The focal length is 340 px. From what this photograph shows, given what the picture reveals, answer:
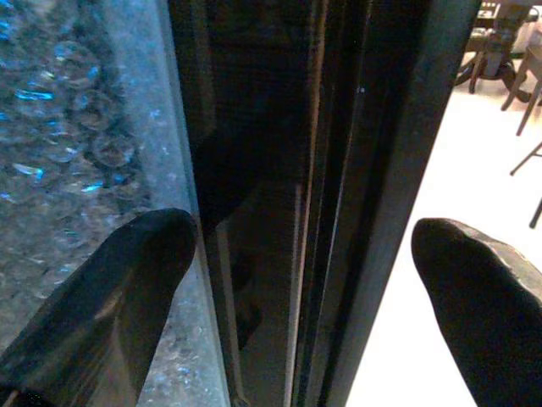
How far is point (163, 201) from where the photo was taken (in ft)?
0.331

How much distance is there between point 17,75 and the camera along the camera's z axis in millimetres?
72

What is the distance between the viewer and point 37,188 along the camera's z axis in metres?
0.087

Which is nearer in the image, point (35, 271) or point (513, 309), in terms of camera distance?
point (513, 309)

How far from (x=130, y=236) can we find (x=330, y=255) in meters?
0.069

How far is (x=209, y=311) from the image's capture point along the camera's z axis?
13.3cm

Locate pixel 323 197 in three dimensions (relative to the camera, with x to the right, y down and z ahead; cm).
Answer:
(1.5, -0.1, 9.7)

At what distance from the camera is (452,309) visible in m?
0.081

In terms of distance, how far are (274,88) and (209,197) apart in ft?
0.112

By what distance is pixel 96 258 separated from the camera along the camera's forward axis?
67 millimetres

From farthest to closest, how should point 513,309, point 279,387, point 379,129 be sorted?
point 279,387 → point 379,129 → point 513,309

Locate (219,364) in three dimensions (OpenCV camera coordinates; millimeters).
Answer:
(-24, 74, 154)

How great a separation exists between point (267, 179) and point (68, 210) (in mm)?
54

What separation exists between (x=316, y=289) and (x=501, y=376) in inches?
2.71

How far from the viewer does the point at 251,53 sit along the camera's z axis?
70 millimetres

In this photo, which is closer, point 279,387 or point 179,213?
point 179,213

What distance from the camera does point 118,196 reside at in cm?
9.4

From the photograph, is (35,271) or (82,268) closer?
(82,268)

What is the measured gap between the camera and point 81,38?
0.071m

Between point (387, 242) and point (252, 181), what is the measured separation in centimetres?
5.2

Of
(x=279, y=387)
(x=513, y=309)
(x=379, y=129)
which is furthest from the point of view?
(x=279, y=387)

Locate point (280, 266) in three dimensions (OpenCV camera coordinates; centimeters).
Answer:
(0.2, 2.1, 10.6)
